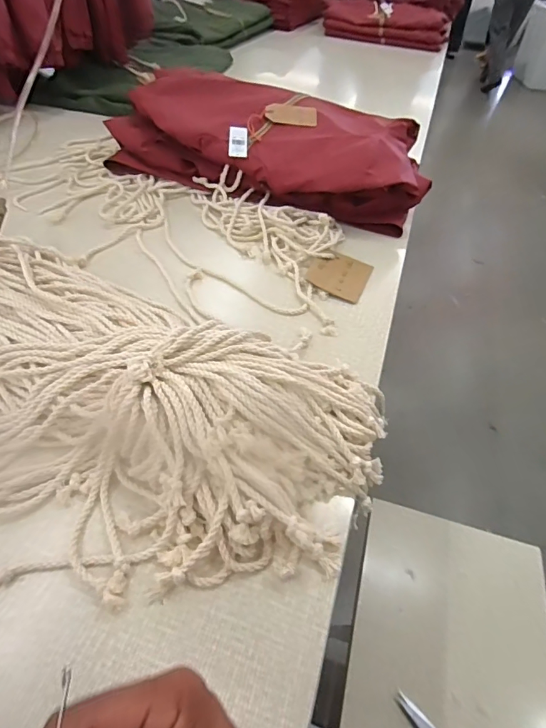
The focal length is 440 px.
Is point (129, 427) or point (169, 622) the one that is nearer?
point (169, 622)

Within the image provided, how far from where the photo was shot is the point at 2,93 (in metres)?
1.01

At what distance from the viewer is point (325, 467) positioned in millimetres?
445

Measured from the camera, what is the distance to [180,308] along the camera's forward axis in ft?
2.05

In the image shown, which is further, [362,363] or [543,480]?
[543,480]

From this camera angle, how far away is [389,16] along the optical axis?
1.86 meters

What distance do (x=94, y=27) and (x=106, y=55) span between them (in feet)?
0.23

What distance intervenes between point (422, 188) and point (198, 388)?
59.0 cm

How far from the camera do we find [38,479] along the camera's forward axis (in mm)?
434

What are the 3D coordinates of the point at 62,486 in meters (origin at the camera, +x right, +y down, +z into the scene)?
(-0.205, 0.119, 0.427)

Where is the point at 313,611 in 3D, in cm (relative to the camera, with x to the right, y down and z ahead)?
(3.5, 21.3, 37.7)

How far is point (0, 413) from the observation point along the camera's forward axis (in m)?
0.47

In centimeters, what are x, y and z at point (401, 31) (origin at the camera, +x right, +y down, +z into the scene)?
(55.1, -142.3, 187.8)

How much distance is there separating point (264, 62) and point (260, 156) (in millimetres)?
1523

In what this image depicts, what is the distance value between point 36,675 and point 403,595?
50.5 centimetres

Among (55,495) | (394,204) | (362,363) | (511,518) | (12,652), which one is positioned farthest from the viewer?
(511,518)

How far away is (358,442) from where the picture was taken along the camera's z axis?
0.47m

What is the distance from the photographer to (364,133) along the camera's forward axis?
79.1 centimetres

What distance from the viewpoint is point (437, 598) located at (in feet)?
2.17

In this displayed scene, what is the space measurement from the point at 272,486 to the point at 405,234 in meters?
0.61

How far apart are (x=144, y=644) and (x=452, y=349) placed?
166.3 cm

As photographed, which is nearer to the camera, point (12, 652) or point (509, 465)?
point (12, 652)

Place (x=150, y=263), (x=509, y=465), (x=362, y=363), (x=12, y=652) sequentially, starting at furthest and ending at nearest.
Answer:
(x=509, y=465) → (x=150, y=263) → (x=362, y=363) → (x=12, y=652)
